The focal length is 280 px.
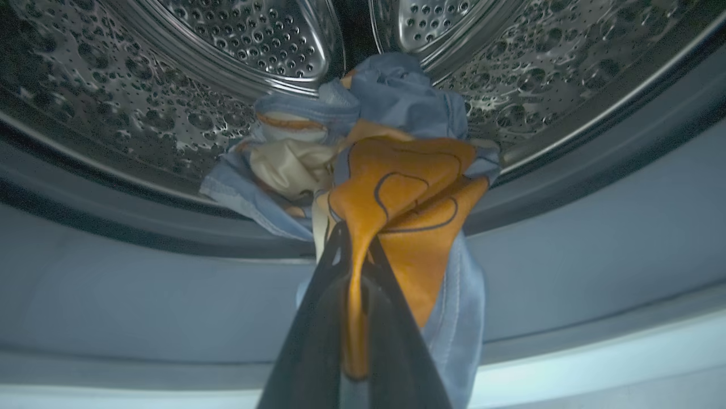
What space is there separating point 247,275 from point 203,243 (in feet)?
0.113

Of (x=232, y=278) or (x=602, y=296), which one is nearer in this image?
(x=602, y=296)

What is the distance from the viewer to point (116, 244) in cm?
14.5

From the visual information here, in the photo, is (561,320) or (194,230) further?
(194,230)

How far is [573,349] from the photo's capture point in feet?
0.345

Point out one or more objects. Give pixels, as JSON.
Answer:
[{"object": "clothes", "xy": [408, 187]}, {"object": "grey seal", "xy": [142, 300]}, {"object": "steel drum", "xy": [249, 28]}]

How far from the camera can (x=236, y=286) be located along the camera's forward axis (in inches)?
6.43

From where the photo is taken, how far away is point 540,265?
124mm

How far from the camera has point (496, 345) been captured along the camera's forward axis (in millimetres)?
121

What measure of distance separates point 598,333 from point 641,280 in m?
0.025

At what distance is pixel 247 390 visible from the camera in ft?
0.453

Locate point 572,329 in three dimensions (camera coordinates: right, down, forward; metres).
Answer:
(0.083, 0.052, 0.107)

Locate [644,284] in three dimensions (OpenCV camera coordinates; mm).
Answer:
(101, 31, 95)

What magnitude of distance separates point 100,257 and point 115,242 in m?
0.011

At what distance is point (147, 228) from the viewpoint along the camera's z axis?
162mm

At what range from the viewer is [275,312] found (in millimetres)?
161

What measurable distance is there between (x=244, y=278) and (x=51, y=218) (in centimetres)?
9.6
